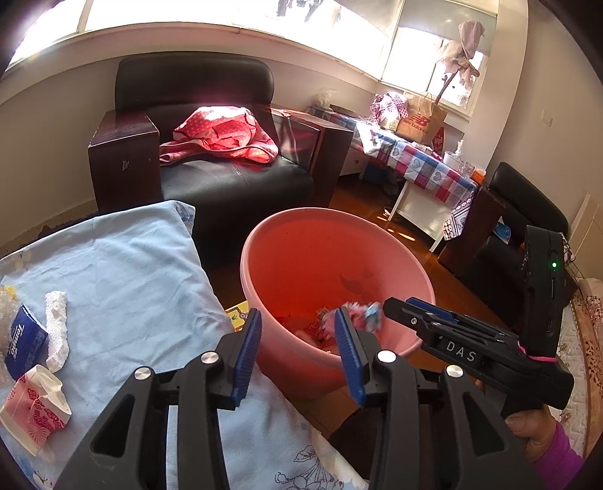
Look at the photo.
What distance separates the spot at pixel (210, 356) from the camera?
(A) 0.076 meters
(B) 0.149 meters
A
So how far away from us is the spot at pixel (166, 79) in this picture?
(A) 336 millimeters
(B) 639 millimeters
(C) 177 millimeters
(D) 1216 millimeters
B
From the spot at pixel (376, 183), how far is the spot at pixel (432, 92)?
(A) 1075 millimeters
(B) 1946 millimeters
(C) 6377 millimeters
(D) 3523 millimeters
A
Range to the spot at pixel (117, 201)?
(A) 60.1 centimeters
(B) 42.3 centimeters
B
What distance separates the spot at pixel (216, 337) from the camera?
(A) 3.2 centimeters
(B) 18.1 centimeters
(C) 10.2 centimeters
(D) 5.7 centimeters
B
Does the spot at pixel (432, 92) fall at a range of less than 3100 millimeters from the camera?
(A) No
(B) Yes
B
